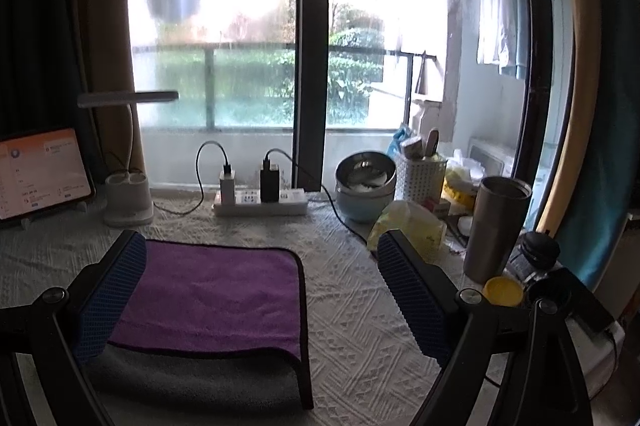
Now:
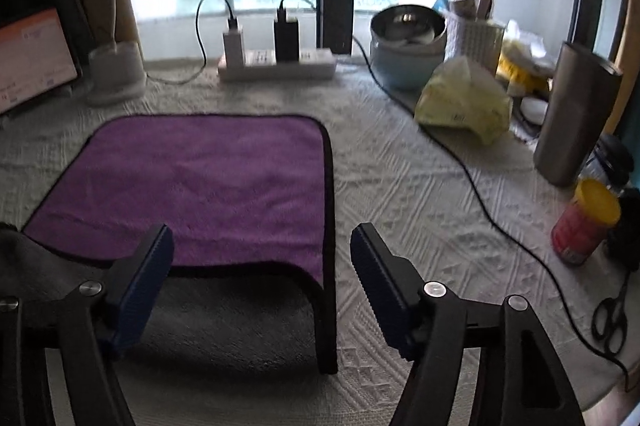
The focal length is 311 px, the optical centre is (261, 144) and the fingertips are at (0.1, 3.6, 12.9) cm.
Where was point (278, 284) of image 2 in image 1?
[273, 362]
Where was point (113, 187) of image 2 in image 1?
[145, 298]
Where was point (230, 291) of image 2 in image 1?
[242, 366]
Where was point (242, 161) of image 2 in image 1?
[240, 283]
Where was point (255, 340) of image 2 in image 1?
[261, 391]
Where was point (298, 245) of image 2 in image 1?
[283, 339]
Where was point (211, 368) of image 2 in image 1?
[235, 408]
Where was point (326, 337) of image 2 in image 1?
[305, 389]
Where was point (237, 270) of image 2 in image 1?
[244, 353]
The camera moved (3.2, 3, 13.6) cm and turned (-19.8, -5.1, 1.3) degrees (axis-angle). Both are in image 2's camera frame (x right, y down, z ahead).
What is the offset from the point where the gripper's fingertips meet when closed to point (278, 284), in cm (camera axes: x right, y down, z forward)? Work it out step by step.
Same point in image 1: (273, 362)
Lens distortion: too large to triangulate
Depth by eye: about 18.9 cm
Right of the camera: about 1.2 cm
Down from the camera: about 9.2 cm
Offset = (right, down, depth) - fingertips = (1.2, 9.2, 18.9) - (0.1, 3.6, 12.9) = (1.1, 5.6, 6.0) cm
Would closing now pinch that exact spot? no
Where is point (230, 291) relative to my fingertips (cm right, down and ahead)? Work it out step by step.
Same point in image 1: (242, 366)
Lens distortion: too large to triangulate
Depth by eye: about 19.1 cm
Right of the camera: about -2.1 cm
Down from the camera: about 9.9 cm
Offset = (right, down, depth) - fingertips = (-2.1, 9.9, 19.1) - (0.1, 3.6, 12.9) = (-2.2, 6.3, 6.2) cm
Would closing now pinch that exact spot? no
